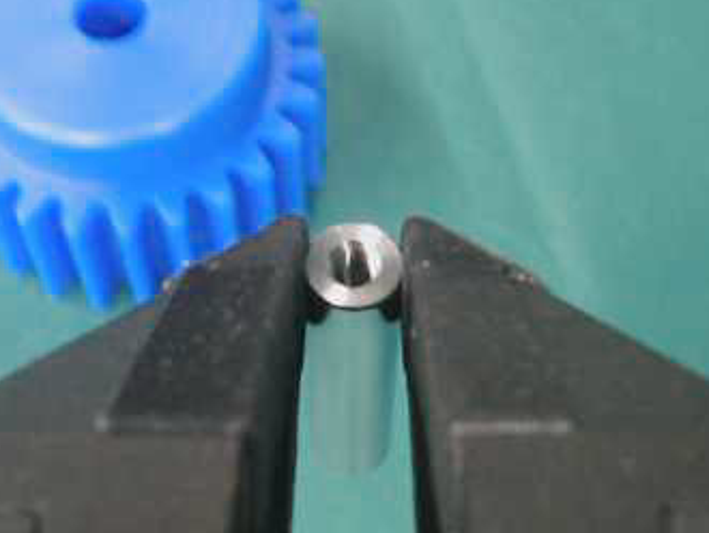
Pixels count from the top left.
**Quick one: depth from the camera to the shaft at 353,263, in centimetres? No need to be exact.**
15 centimetres

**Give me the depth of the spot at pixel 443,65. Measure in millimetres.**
312 millimetres

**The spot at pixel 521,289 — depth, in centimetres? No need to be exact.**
13 centimetres

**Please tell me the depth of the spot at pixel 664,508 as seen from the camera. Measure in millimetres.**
86 millimetres

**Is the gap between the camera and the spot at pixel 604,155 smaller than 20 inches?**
yes

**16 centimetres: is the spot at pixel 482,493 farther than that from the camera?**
no

